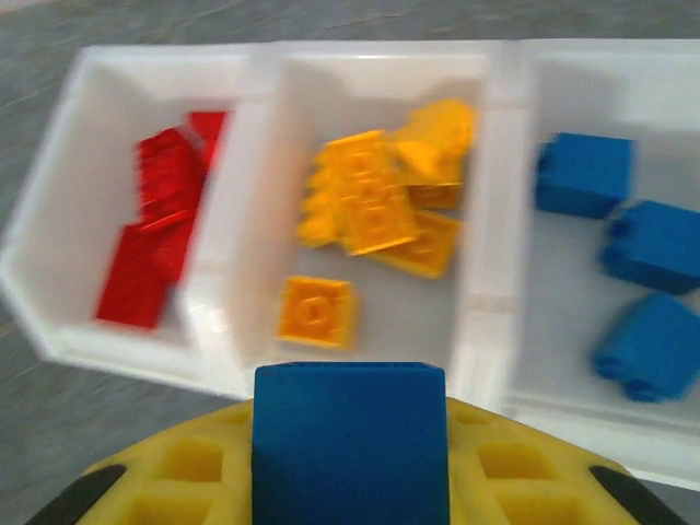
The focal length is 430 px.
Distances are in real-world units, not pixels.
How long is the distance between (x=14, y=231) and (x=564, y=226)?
0.973ft

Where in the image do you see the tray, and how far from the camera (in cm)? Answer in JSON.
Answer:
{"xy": [372, 51], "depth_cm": 20.7}

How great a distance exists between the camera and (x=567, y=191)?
219 millimetres

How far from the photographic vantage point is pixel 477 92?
0.21m

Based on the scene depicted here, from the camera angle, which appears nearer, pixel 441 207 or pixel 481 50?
pixel 481 50

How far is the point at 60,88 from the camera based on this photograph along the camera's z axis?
1.182 feet

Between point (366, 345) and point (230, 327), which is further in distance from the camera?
point (366, 345)

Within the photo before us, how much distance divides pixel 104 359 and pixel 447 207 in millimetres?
213

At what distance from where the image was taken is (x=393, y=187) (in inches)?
8.64

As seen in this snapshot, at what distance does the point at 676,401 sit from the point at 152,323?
28.6 centimetres

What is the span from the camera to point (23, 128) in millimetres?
355

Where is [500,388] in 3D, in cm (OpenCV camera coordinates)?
(5.7, 5.1, 16.6)

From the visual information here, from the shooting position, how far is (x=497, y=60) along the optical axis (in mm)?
192

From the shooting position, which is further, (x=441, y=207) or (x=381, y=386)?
(x=441, y=207)

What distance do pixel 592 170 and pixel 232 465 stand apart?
0.22 metres

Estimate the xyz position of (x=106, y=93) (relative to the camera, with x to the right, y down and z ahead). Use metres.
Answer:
(-0.148, -0.099, 0.254)

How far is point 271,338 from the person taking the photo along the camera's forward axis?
0.771 ft

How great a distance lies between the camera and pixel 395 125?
25.5cm
